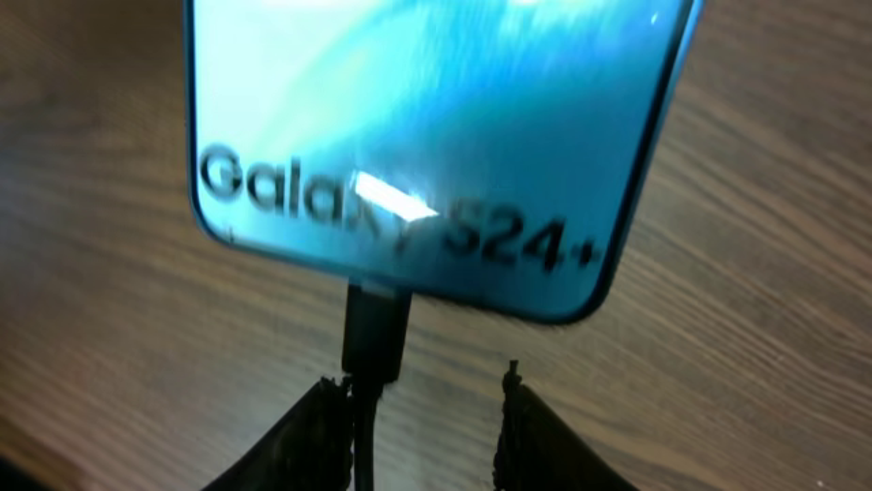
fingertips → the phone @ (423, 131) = 6 centimeters
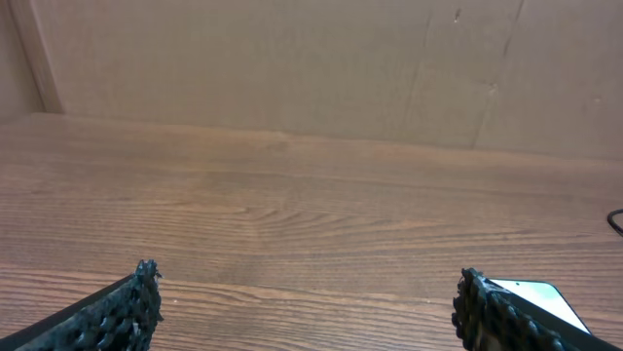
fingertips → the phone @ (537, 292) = 31 centimeters
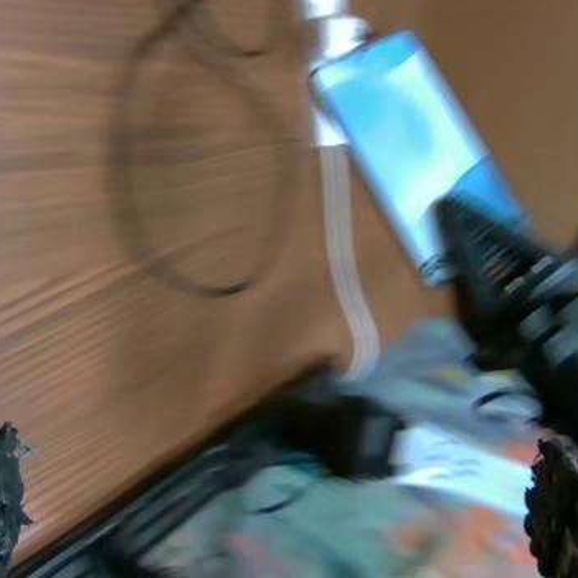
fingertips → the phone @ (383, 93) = 30 centimeters
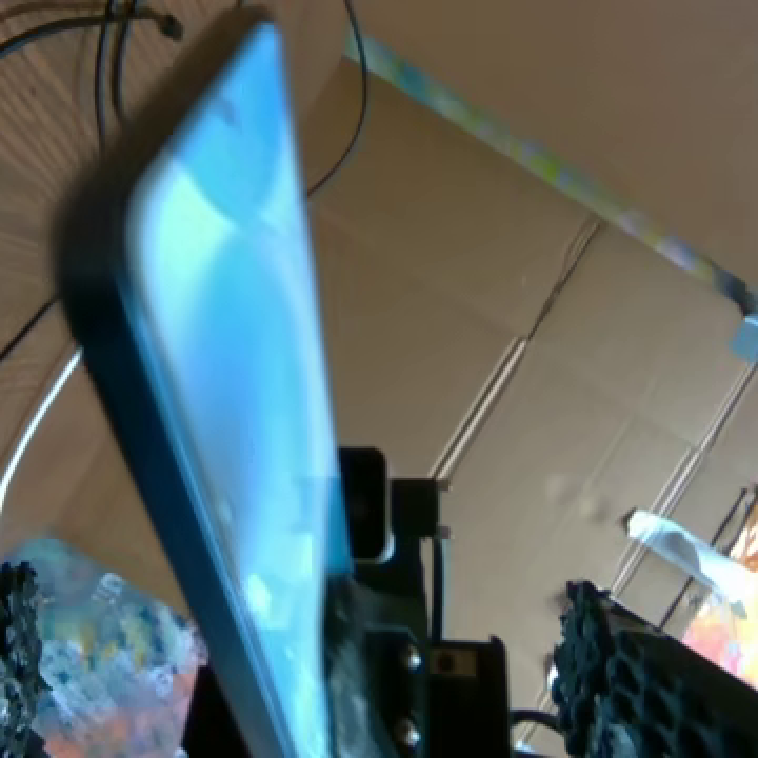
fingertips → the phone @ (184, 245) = 6 centimeters
